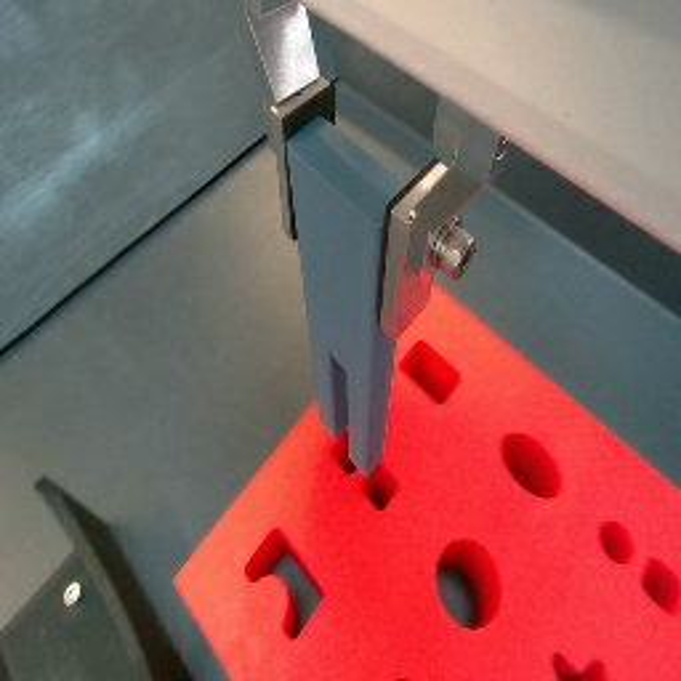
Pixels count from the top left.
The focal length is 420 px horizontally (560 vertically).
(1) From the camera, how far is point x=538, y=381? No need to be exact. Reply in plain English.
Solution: The camera is 276 mm from point x=538, y=381.
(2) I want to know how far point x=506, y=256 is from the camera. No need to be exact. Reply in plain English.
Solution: Estimated at 387 mm.
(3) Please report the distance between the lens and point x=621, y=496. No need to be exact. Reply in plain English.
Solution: About 243 mm.
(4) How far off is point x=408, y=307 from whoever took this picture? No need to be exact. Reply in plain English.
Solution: Around 133 mm.
